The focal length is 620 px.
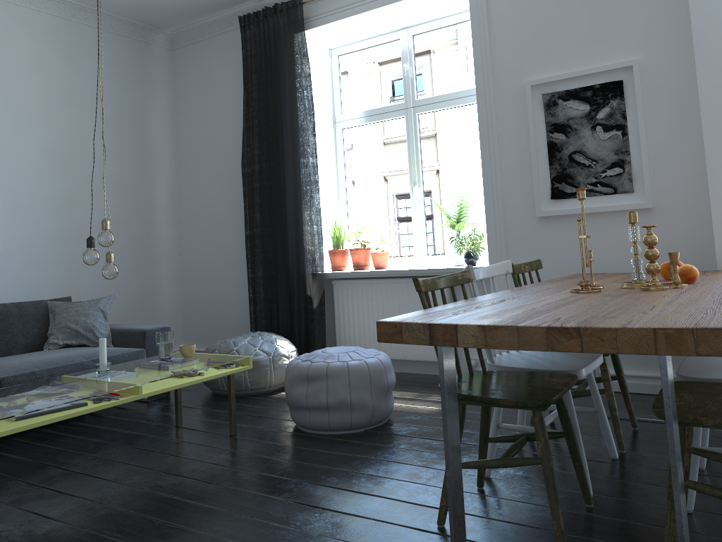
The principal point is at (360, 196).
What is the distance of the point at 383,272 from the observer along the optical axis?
4604 millimetres

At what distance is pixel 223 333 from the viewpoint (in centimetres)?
554

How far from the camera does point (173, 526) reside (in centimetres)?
218

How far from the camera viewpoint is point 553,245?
13.0 feet

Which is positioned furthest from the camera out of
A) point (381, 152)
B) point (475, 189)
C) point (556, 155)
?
point (381, 152)

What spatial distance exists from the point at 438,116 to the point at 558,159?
127cm

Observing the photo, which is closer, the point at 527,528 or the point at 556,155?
the point at 527,528

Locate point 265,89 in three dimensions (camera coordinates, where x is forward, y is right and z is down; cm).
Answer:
(519, -80, -90)

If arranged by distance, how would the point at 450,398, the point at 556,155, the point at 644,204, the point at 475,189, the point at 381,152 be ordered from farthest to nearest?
the point at 381,152 > the point at 475,189 > the point at 556,155 > the point at 644,204 > the point at 450,398

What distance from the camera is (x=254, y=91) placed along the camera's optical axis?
524 centimetres

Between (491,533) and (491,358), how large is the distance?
2.23ft

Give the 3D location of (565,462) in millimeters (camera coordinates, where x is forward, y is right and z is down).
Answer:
(2582, 849, 1104)

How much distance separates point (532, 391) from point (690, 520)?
65 cm

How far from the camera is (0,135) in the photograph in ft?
15.2

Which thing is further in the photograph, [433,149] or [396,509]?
[433,149]

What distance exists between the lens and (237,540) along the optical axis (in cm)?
205

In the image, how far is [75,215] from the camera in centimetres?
507

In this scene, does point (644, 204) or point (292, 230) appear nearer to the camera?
point (644, 204)

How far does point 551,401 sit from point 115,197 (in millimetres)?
4470

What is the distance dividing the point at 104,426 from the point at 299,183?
2223 millimetres

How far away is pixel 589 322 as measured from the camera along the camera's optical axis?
156cm

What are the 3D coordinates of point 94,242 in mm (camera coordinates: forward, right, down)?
(2872, -1234, 210)

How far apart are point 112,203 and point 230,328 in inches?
58.8
